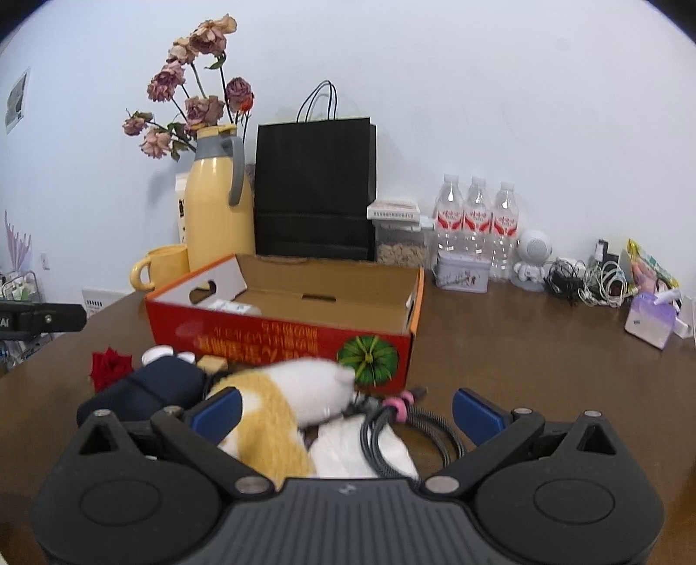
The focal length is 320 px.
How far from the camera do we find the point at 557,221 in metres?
0.63

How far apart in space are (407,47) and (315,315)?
0.64 m

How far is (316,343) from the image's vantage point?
12.12 inches

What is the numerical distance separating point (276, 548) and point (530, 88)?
84.2cm

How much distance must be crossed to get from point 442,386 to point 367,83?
0.66 m

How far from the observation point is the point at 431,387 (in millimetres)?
328

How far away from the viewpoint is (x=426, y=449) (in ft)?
0.81

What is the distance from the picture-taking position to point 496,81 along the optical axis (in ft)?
1.74

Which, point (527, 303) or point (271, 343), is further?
point (527, 303)

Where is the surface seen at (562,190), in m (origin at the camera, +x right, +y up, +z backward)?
(0.497, 0.286, -0.594)

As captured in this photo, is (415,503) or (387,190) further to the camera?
(387,190)

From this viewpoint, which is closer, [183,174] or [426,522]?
[426,522]

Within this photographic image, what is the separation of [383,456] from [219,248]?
48.4cm

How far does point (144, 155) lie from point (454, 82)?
89.8 cm

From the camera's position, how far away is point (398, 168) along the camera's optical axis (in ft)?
2.20

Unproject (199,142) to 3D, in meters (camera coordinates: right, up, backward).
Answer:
(-0.283, 0.323, -0.502)

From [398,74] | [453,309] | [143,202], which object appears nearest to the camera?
[453,309]

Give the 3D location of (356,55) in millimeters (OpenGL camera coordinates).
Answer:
(18, 596, -571)

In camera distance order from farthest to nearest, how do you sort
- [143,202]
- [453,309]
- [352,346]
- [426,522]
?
[143,202] > [453,309] > [352,346] > [426,522]

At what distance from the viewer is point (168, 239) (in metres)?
0.86

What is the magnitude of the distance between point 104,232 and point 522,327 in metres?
1.30

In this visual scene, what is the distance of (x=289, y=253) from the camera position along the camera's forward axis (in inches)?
26.79

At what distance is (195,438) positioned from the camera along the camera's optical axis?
0.233ft
